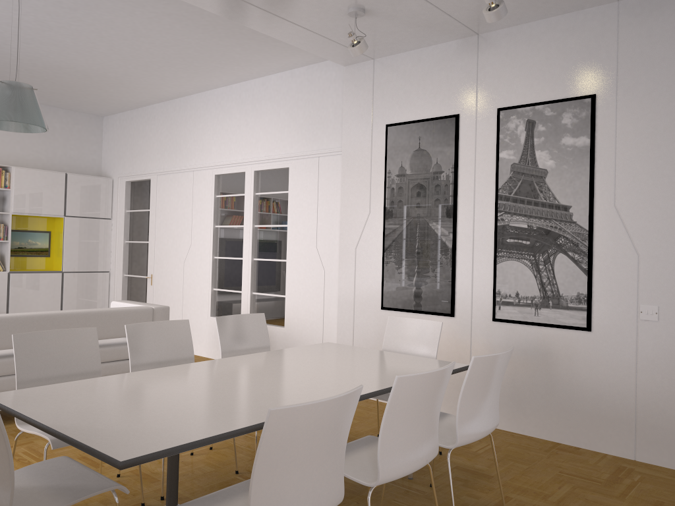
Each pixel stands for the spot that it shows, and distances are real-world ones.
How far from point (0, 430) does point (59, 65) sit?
19.4ft

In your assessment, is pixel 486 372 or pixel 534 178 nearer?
pixel 486 372

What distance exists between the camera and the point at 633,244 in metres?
4.19

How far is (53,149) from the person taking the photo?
8902 mm

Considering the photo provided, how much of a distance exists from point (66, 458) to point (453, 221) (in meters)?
3.55

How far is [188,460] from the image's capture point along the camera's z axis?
389cm

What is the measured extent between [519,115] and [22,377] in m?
3.97

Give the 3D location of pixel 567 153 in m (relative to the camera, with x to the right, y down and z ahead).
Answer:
(1.77, -0.67, 4.49)

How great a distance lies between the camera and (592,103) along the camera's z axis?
14.4ft

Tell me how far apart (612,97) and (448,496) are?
9.96 ft

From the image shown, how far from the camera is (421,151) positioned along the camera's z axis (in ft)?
17.5

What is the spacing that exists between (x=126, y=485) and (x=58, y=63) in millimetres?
5177

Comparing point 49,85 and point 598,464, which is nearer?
point 598,464

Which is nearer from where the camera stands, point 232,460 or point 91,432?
point 91,432

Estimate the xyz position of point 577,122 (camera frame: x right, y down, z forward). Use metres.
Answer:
(1.83, -0.90, 4.45)

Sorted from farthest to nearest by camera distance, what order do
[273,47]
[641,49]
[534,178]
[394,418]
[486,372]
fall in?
[273,47]
[534,178]
[641,49]
[486,372]
[394,418]

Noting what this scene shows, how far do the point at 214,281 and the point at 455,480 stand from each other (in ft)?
15.3

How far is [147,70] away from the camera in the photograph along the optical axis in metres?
6.90

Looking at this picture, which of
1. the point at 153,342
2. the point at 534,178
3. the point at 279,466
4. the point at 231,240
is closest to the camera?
the point at 279,466

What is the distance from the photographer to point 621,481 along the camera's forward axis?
373 cm

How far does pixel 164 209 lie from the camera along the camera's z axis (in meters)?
8.30

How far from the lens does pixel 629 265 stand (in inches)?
165

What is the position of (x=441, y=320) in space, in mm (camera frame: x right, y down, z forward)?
(920, 707, 5181)
